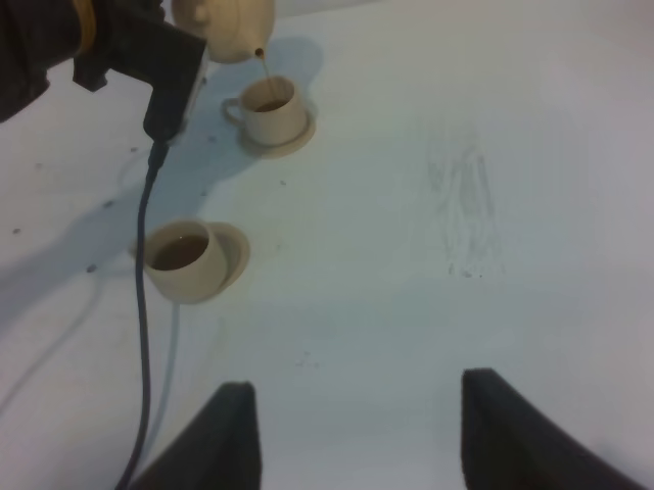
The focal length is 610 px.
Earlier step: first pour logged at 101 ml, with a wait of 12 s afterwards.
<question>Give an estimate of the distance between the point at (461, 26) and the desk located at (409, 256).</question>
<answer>Around 29.2 centimetres.</answer>
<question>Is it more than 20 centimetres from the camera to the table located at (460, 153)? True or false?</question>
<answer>True.</answer>
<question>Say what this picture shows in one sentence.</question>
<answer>A beige vessel near a dark robot arm pours brown liquid into a cup on a pale table, with a second cup of dark liquid nearer the camera and two blurry black gripper fingers at the bottom edge.</answer>
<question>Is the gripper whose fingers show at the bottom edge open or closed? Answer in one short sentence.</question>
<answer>The gripper is open.</answer>
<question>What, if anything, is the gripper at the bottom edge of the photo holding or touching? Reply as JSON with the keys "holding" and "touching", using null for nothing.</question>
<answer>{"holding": null, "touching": null}</answer>
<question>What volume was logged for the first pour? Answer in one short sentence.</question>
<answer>The first pour was logged at 101 ml.</answer>
